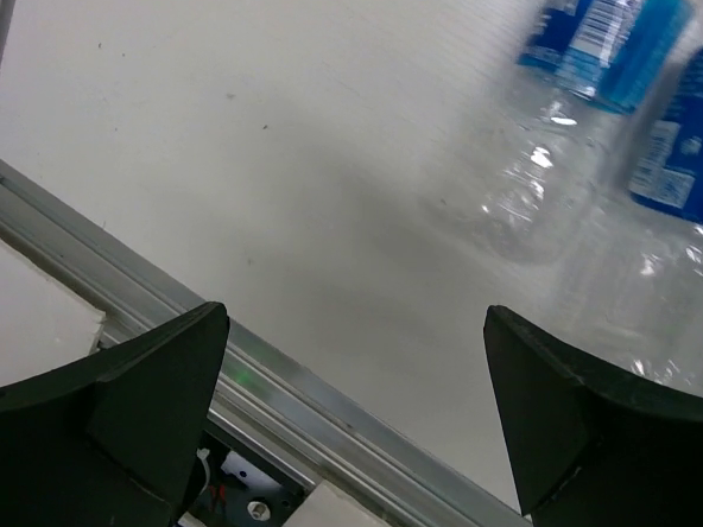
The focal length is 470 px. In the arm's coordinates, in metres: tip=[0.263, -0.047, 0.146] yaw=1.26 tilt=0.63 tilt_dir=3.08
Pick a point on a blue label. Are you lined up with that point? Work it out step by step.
Blue label: pixel (696, 175)
Going straight down, the gripper lands at: (404, 226)
Error right in the picture ≈ 0.127 m
Error up in the picture ≈ 0.039 m
Picture right, in the arm's axes = (cos(yaw), sin(yaw)) = (cos(1.26), sin(1.26)) = (0.306, 0.952)
Picture up, in the arm's axes = (-sin(yaw), cos(yaw)) = (-0.952, 0.306)
Move = error right × picture right + error up × picture up = 0.127 × (0.306, 0.952) + 0.039 × (-0.952, 0.306) = (0.002, 0.133) m
Goal = tip + move = (0.263, -0.047) + (0.002, 0.133) = (0.265, 0.086) m
Length of the move = √(0.002² + 0.133²) = 0.133 m
Lined up (within 0.02 m)? 0.133 ≥ 0.02, so no
